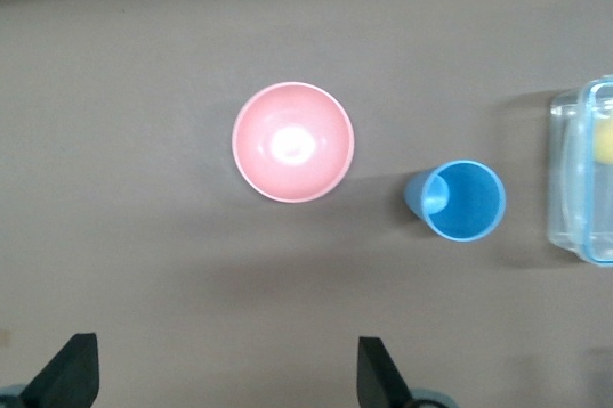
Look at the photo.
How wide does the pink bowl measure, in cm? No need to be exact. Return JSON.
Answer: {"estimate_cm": 14}
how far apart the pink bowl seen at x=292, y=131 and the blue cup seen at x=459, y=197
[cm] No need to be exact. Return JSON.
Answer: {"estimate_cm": 21}
